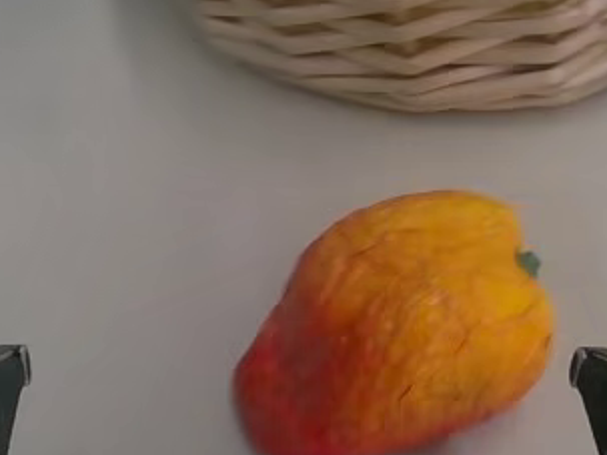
(1) Please tell me the depth of pixel x=489, y=375 as seen from the camera. In mm, please. Roughly is fine.
Solution: approx. 149 mm
(2) What distance is pixel x=449, y=401 from the camera at in mm? Roughly is fine.
Solution: approx. 148 mm
(3) How long would a straight line from the red-and-yellow mango at pixel x=395, y=325 to pixel x=303, y=405 be in mm? Roughly is fine.
Solution: approx. 26 mm
(4) camera to pixel x=395, y=233 distance pls
In mm, please. Roughly is fine.
Solution: approx. 156 mm
(5) The red-and-yellow mango at pixel x=395, y=325 and pixel x=45, y=329: which is further from the camera?
Solution: pixel x=45, y=329
(6) Pixel x=303, y=405 or pixel x=543, y=17: which one is farther away from the camera?
Solution: pixel x=543, y=17
(7) Checking: how far is pixel x=299, y=399 from my camera right now in mm? Roughly is fine.
Solution: approx. 157 mm
